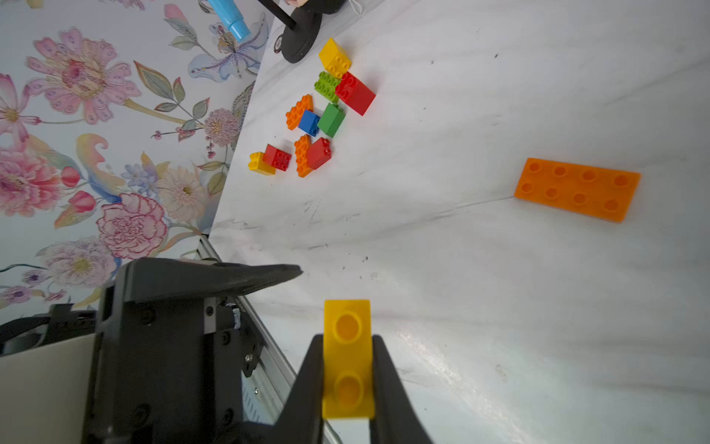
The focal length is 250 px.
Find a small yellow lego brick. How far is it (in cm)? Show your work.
Position in the image: (348, 398)
Endpoints: (323, 359), (372, 359)
Size in pixels = 372 - 323 = 49 px
Real size: about 1.6 cm
Distance from the camera = focal length * real size / size in pixels = 250 * 1.6 / 49 = 8.2 cm
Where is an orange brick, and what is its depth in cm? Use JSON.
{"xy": [585, 190], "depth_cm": 17.8}
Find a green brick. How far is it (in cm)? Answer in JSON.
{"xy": [329, 124], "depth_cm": 37.1}
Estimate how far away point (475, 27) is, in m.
0.261
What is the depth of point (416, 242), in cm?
26.6
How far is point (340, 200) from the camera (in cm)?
35.4
